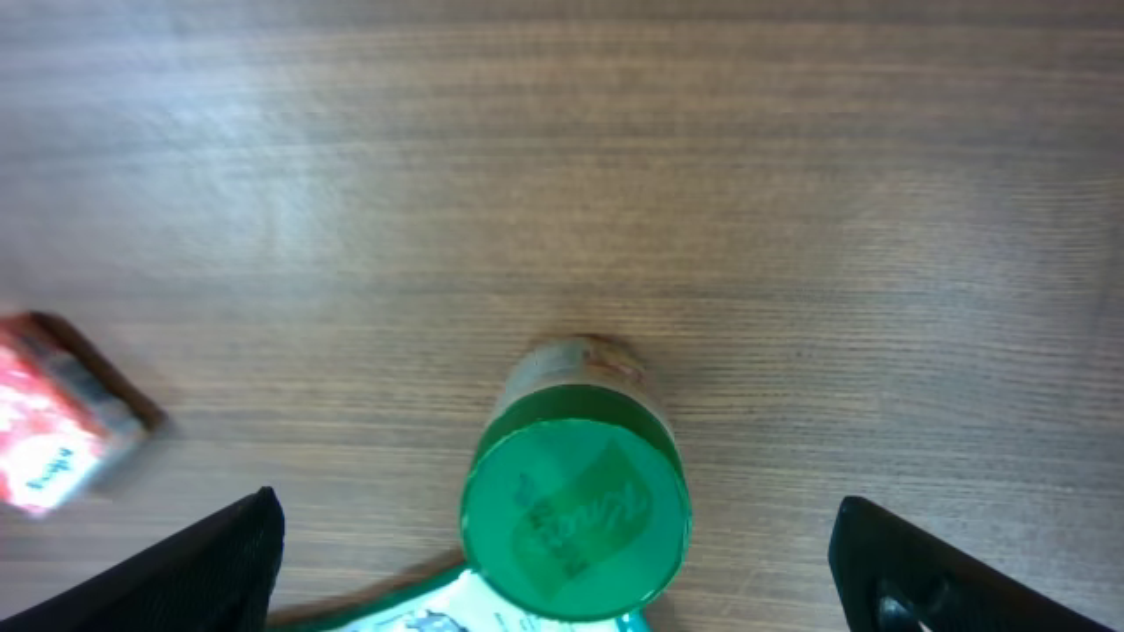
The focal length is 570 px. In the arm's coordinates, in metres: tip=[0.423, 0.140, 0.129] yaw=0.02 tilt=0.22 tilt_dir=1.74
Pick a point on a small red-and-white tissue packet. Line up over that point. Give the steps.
Small red-and-white tissue packet: pixel (72, 427)
Where the gripper would land: (566, 379)
Gap right in the picture ~ -0.203 m
Gap up in the picture ~ -0.040 m
Picture right, in the arm's axes = (cos(yaw), sin(yaw)) = (cos(0.02), sin(0.02)) = (1.000, 0.020)
Picture up, in the arm's axes = (-sin(yaw), cos(yaw)) = (-0.020, 1.000)
Move = gap right * picture right + gap up * picture up = -0.203 * (1.000, 0.020) + (-0.040) * (-0.020, 1.000) = (-0.202, -0.044) m
Target = tip + move = (0.423, 0.140) + (-0.202, -0.044) = (0.221, 0.096) m
Length of the move = sqrt((-0.202)**2 + (-0.044)**2) = 0.207 m
Already lined up (within 0.02 m)? 0.207 >= 0.02, so no
